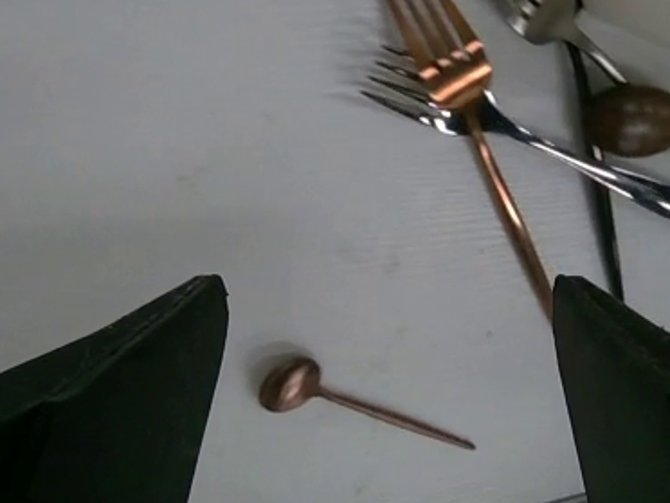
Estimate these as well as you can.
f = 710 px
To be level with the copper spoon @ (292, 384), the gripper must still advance 5.4 centimeters.
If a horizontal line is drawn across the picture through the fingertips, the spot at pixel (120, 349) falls below it.
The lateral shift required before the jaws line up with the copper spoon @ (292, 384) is 4.6 centimeters left.
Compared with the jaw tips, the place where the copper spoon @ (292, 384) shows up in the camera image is lower.
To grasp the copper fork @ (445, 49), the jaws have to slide right.
